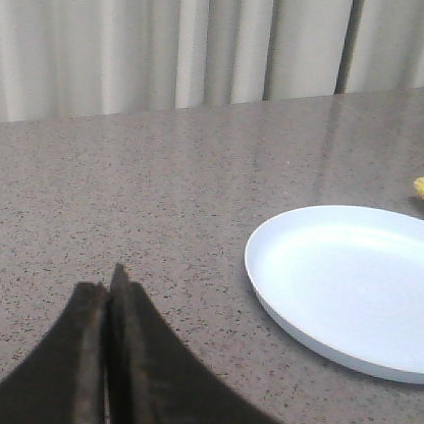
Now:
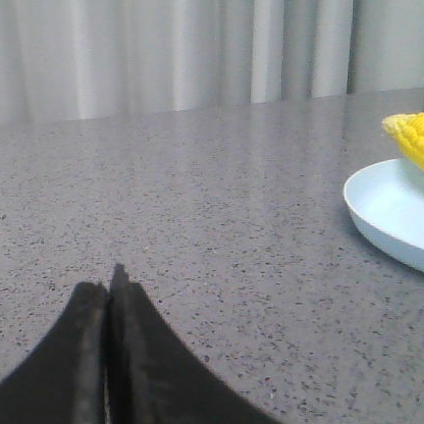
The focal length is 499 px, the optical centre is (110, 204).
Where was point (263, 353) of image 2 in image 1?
out of view
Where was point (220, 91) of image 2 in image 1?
[147, 93]
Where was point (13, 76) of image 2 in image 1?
out of view
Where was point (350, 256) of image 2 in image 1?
[246, 317]
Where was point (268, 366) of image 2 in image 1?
out of view
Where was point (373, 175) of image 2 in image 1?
[272, 225]
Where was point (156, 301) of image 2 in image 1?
hidden
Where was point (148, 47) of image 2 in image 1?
[76, 49]
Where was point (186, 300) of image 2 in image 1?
hidden
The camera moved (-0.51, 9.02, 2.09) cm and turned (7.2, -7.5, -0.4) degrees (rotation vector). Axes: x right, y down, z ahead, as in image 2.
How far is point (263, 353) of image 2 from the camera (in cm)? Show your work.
In image 1: out of view, so can't triangulate
Depth ≈ 22.8 cm
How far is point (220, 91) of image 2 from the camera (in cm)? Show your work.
In image 1: (147, 93)
Lens distortion: small
Without the rotation = (147, 93) rotated by (-7.2, 7.5, 0.4) degrees = (213, 156)
Shift in y = 156 - 91 = 65 px
Pixels from centre = 156 - 204 = -48 px
Depth = (focal length × move down - pixels from centre × move ahead) / shift = (499 × 9.02 - (-48) × 2.09) / 65 = (4500.98 - (-100.32)) / 65 = 4601.3 / 65 = 70.8 cm
